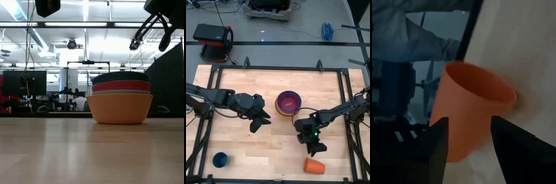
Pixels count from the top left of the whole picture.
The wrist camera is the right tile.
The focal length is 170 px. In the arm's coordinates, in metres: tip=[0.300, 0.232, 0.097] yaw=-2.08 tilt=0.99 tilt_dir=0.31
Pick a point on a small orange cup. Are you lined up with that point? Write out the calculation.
Small orange cup: at (467, 107)
Going straight down, the gripper lands at: (534, 126)
Gap right in the picture ≈ -0.040 m
Gap up in the picture ≈ 0.018 m
Picture right, in the arm's axes = (cos(yaw), sin(yaw)) = (cos(-2.08), sin(-2.08)) = (-0.487, -0.873)
Picture up, in the arm's axes = (-sin(yaw), cos(yaw)) = (0.873, -0.487)
Move = gap right × picture right + gap up × picture up = -0.040 × (-0.487, -0.873) + 0.018 × (0.873, -0.487) = (0.035, 0.026) m
Target = tip + move = (0.300, 0.232) + (0.035, 0.026) = (0.335, 0.258) m
Length of the move = √(0.035² + 0.026²) = 0.044 m
Lined up (within 0.02 m)? 0.044 ≥ 0.02, so no
